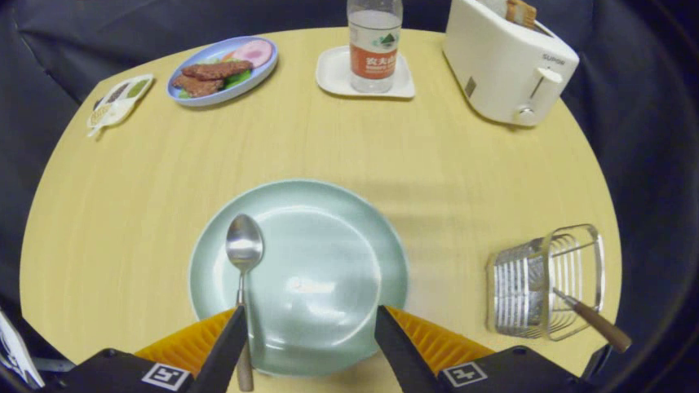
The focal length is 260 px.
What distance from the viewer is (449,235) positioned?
0.876 ft

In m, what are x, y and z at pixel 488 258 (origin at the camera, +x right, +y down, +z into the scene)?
(0.156, 0.076, 0.254)

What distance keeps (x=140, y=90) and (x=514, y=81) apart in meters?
0.641

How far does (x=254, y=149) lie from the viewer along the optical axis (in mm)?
314

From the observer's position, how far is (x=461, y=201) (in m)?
0.285

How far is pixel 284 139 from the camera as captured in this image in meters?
0.323

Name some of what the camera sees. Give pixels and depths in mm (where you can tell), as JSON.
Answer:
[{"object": "fork", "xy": [595, 321]}, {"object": "small white dish", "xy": [120, 103], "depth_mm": 350}, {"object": "blue plate", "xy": [223, 71], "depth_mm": 342}, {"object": "clear water bottle", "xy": [373, 24]}, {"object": "pale green plate", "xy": [346, 243], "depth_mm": 254}, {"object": "white toaster", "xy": [504, 64], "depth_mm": 230}]

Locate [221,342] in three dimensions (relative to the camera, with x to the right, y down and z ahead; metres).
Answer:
(-0.056, 0.078, 0.093)

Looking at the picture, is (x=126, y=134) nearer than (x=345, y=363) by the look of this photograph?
No

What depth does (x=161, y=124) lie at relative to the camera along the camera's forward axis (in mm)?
340

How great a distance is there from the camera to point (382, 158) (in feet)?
1.018

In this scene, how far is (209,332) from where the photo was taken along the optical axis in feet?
0.326

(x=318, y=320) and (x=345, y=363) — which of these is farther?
(x=318, y=320)

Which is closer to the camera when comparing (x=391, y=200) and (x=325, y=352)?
(x=325, y=352)

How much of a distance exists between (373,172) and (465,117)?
0.596 feet

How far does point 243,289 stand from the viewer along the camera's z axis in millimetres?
229

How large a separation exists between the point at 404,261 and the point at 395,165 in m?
0.134

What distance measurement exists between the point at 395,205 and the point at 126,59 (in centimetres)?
86.9
